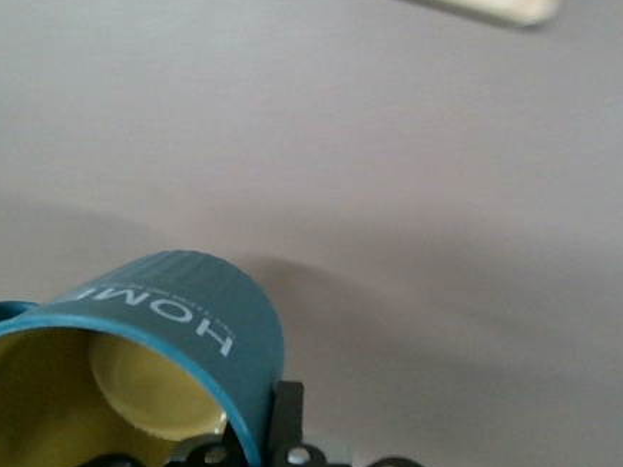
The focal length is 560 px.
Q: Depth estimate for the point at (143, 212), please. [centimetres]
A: 27.5 centimetres.
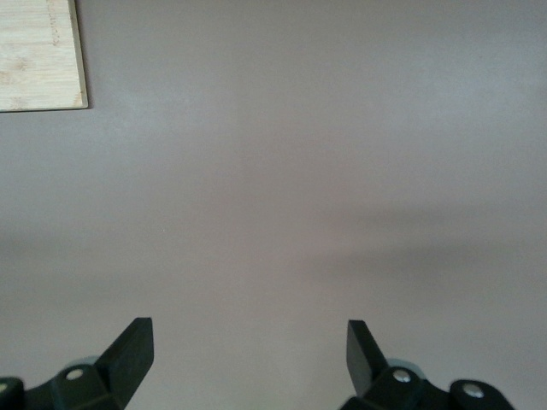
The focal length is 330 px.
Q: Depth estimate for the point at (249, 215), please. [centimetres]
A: 54.9 centimetres.
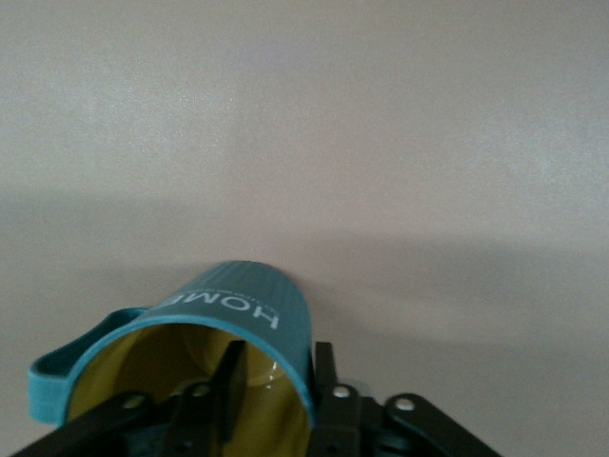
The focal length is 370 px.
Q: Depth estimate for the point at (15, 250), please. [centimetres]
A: 20.6 centimetres.
